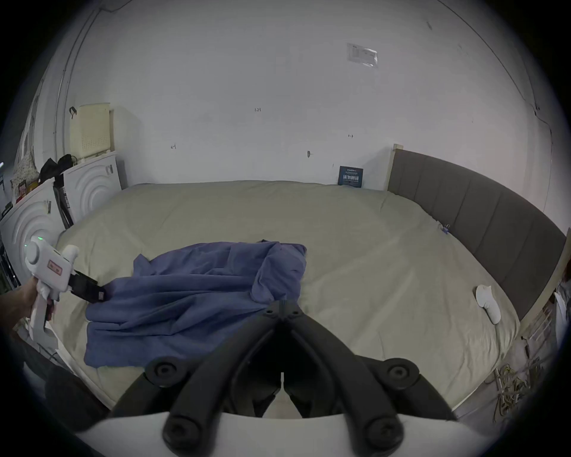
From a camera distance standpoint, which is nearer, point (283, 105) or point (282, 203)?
point (282, 203)

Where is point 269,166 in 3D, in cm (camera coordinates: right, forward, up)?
(-10.4, 106.7, 41.0)

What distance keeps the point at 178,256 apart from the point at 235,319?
23.3 centimetres

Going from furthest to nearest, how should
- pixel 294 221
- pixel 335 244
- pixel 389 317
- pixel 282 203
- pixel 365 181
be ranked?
pixel 365 181, pixel 282 203, pixel 294 221, pixel 335 244, pixel 389 317

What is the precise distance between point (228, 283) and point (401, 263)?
1.369 feet

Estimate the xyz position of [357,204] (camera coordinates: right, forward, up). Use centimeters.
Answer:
(32.7, 72.3, 11.2)

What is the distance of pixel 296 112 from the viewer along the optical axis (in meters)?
0.893

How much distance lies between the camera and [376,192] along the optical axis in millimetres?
953

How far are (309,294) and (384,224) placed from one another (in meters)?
0.422

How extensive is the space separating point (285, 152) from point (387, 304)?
100.6 centimetres

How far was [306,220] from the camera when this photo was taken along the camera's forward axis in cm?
56.9

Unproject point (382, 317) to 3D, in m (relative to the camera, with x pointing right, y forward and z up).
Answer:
(0.181, 0.256, -0.166)

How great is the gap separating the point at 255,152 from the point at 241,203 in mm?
519

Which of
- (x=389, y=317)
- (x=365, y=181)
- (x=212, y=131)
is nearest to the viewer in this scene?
(x=389, y=317)

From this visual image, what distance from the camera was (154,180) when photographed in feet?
3.549

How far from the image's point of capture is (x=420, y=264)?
0.361 m

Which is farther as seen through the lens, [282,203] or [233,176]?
[233,176]

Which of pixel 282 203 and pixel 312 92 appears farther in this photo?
pixel 312 92

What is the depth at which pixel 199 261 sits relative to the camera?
34.0 cm

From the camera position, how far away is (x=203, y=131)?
93.5cm

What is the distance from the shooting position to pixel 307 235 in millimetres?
485

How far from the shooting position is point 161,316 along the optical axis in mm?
193

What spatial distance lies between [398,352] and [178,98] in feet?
5.194
